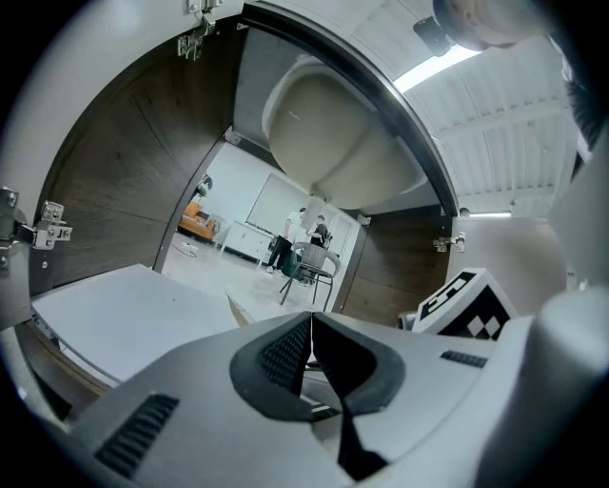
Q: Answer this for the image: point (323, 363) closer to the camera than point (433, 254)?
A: Yep
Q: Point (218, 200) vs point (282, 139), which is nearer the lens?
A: Point (282, 139)
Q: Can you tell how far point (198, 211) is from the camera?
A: About 9.6 feet
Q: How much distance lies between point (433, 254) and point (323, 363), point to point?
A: About 1.6 feet
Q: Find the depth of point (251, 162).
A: About 11.7 feet
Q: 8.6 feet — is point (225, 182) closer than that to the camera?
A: Nope
